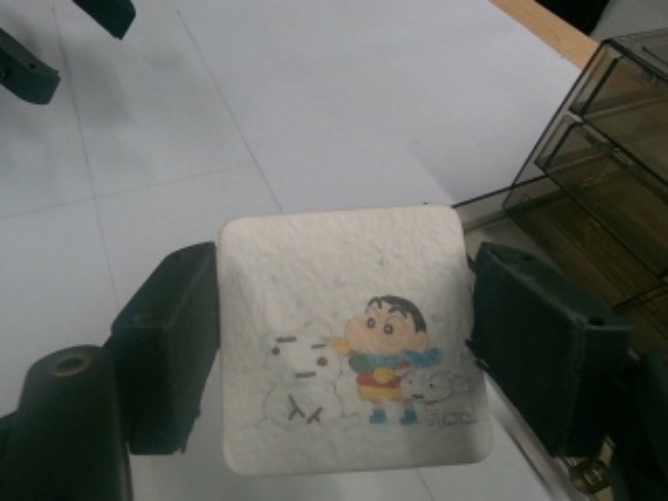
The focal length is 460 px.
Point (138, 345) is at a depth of 6.5 cm.
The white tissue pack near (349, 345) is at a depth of 8.6 cm.
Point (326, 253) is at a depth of 9.1 cm.
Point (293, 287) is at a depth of 8.9 cm.
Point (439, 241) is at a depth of 9.4 cm.
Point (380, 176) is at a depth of 27.6 cm.
